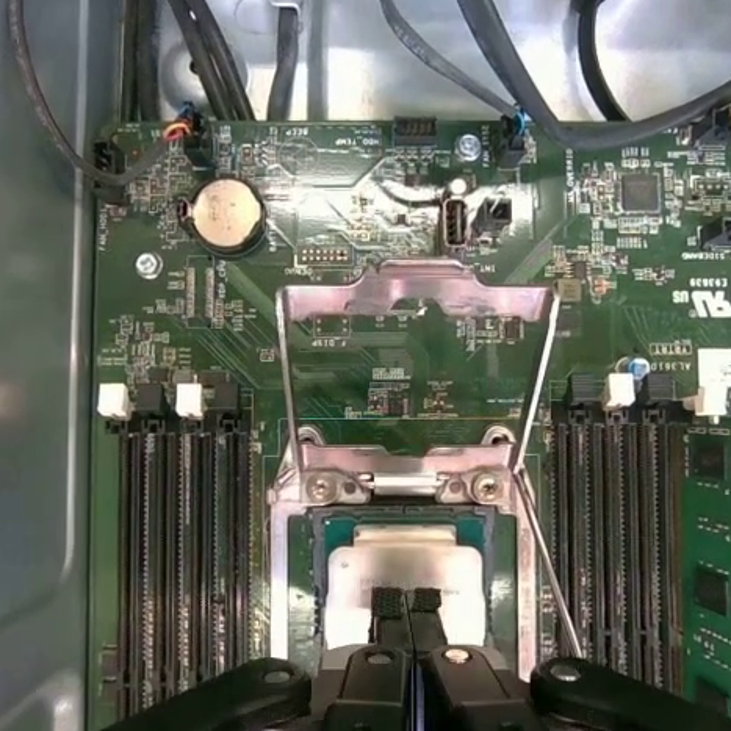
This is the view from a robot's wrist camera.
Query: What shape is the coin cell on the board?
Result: Round, like a disc
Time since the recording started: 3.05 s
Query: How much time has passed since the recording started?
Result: 3.05 seconds have passed since the recording started.
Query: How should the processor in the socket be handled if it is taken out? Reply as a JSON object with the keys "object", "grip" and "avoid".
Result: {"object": "processor", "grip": "hold it gently by its edges", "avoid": "touching the contacts on its underside"}
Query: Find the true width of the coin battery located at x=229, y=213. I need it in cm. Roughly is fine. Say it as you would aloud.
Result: two centimetres
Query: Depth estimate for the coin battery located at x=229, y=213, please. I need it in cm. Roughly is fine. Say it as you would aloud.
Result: eighteen centimetres
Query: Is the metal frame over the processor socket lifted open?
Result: Yes, it is open
